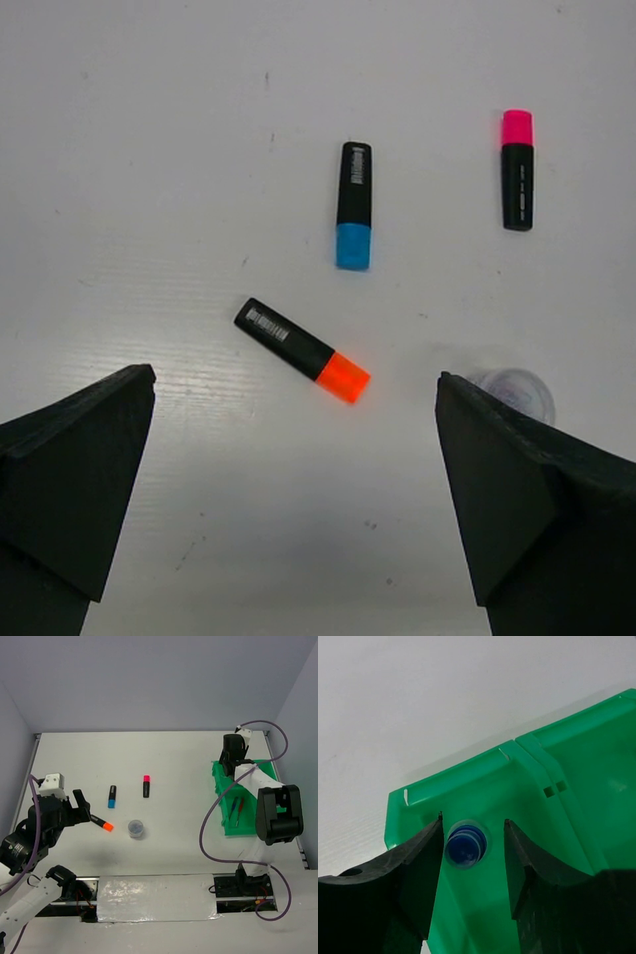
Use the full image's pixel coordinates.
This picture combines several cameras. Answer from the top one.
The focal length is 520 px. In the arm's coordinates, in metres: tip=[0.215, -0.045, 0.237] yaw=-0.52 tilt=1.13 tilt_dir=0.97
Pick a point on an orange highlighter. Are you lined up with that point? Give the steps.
Orange highlighter: pixel (302, 349)
Where the gripper would land if lowered straight down: (248, 421)
Offset right in the image ≈ 0.036 m
Offset up in the image ≈ 0.050 m
Image right, in the arm's axes = (cos(yaw), sin(yaw)) = (cos(-0.52), sin(-0.52)) = (0.868, -0.497)
Image up, in the arm's axes = (-sin(yaw), cos(yaw)) = (0.497, 0.868)
Move = offset right × image right + offset up × image up = 0.036 × (0.868, -0.497) + 0.050 × (0.497, 0.868) = (0.056, 0.026) m
New position = tip + move = (0.215, -0.045) + (0.056, 0.026) = (0.271, -0.019) m
Length of the move = √(0.056² + 0.026²) = 0.062 m
Lined up (within 0.02 m)? 0.062 ≥ 0.02, so no
